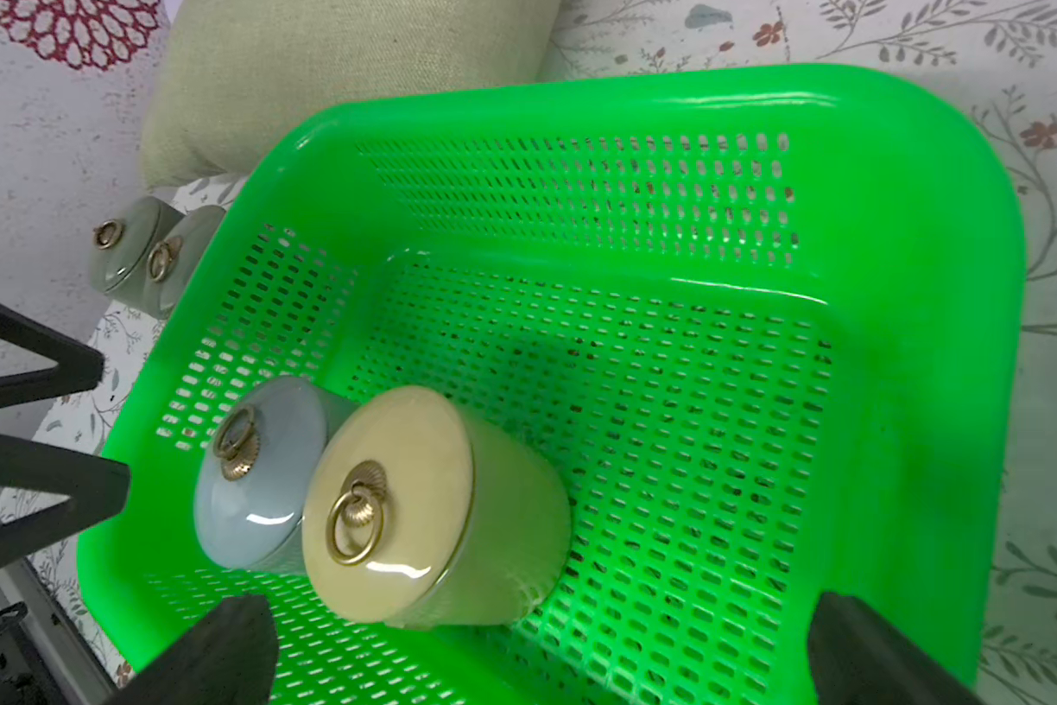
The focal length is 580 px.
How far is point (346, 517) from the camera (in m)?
0.20
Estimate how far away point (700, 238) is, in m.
0.27
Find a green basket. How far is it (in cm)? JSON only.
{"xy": [705, 272], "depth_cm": 28.1}
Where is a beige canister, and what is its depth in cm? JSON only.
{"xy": [435, 531], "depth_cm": 19.3}
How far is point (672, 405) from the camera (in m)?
0.27
